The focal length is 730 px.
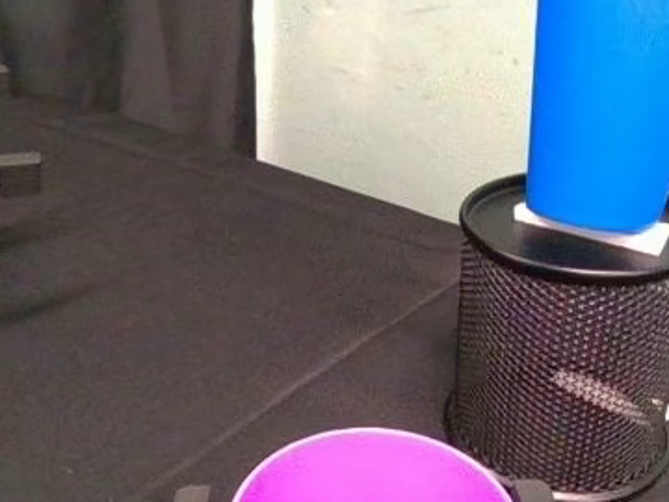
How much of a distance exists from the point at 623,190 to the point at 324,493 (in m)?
0.136

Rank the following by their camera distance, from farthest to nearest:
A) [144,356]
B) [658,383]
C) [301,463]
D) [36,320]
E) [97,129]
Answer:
1. [97,129]
2. [36,320]
3. [144,356]
4. [658,383]
5. [301,463]

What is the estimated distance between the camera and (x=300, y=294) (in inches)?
16.21

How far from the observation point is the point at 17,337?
36.6 cm

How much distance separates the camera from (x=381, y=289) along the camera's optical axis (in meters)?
0.417

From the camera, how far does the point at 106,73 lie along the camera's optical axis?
861 mm

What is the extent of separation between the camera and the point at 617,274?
225 millimetres

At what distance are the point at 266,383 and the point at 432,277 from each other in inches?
5.36

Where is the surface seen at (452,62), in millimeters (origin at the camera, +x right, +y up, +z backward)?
(125, 200, -786)

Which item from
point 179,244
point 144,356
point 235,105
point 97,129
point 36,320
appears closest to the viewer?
point 144,356

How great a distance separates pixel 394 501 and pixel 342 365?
184mm

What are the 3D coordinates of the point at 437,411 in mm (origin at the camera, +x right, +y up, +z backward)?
(45, -70, -319)

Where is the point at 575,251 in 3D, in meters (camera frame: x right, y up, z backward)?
(0.077, 0.000, -0.238)

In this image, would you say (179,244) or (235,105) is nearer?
(179,244)

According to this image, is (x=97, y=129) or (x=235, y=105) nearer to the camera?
(x=97, y=129)

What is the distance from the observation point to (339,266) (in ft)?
1.445

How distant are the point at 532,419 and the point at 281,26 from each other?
762 mm

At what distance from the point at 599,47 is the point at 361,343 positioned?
0.634ft

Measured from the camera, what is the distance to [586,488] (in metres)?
0.267

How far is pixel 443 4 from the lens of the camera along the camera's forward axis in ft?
2.528

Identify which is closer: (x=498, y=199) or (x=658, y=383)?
(x=658, y=383)

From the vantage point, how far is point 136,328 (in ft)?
1.233

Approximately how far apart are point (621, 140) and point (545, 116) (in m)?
0.026
